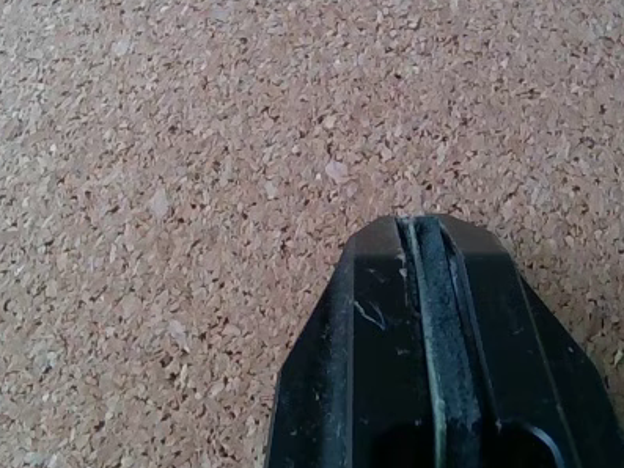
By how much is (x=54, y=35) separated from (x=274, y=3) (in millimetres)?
49

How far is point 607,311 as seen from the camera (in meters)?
0.100

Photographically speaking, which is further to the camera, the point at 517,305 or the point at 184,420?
the point at 184,420

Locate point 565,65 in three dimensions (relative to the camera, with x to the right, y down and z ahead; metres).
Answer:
(0.050, -0.033, 0.117)

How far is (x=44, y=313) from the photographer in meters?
0.114

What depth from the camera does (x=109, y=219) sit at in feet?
0.391

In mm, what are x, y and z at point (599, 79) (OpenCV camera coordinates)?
(56, -30, 115)

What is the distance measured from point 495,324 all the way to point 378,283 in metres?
0.016

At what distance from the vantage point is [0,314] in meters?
0.115

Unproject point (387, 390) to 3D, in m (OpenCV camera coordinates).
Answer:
(0.008, 0.015, 0.063)

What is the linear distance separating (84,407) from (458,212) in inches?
2.80

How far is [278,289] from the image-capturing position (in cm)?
10.9

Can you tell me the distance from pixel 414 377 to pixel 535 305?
0.021 metres

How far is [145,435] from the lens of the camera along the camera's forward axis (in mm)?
104

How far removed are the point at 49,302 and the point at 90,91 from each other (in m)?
0.045

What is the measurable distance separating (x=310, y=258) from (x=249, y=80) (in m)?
0.041

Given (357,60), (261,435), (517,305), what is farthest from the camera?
(357,60)

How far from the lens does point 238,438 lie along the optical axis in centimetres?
10.2

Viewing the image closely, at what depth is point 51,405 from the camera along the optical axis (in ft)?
0.355

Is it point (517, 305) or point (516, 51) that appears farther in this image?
point (516, 51)

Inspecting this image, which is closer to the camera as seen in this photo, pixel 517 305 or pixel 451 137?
pixel 517 305

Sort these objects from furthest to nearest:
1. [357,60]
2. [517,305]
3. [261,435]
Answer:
[357,60], [261,435], [517,305]

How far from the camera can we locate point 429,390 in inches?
2.49
